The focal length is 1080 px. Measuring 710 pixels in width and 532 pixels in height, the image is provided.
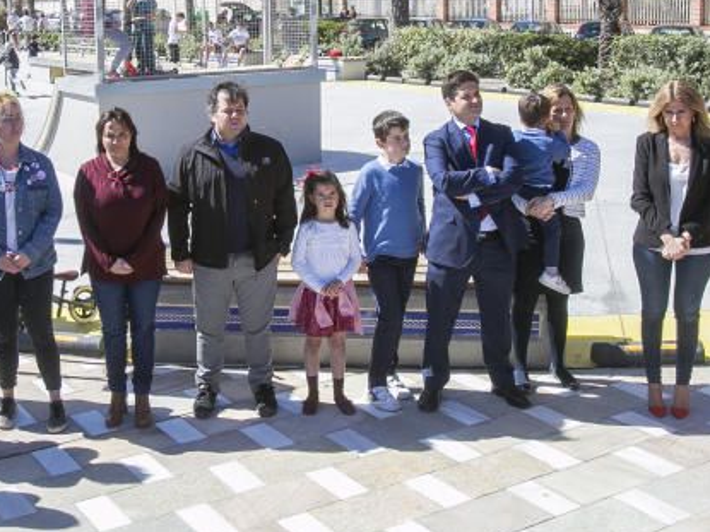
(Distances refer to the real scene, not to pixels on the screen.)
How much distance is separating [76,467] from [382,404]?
5.72 ft

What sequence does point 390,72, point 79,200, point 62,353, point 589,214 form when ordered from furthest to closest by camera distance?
point 390,72 > point 589,214 > point 62,353 > point 79,200

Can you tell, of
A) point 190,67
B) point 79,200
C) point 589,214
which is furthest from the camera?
point 190,67

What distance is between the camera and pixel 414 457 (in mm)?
5526

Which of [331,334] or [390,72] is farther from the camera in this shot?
[390,72]

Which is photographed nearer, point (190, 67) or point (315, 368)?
point (315, 368)

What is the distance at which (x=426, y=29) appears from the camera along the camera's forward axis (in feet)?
90.4

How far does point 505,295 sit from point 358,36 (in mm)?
25583

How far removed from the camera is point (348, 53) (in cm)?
2968

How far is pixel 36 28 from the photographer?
126 feet

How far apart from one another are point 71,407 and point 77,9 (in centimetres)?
922

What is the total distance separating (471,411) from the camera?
6.16 metres

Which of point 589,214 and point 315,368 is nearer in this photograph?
point 315,368

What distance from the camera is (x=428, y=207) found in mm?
11558

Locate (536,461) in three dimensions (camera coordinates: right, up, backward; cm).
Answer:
(87, -94, -552)

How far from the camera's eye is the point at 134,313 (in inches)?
228

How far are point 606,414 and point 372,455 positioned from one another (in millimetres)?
1408

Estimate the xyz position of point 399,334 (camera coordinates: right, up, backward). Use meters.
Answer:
(0.24, -0.38, -6.22)

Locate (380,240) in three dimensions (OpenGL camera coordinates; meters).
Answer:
(0.13, 0.15, -6.01)

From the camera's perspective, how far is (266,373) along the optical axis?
606cm

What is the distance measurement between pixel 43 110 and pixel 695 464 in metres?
17.9

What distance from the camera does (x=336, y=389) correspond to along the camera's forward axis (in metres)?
6.09

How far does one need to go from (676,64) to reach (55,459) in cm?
1923
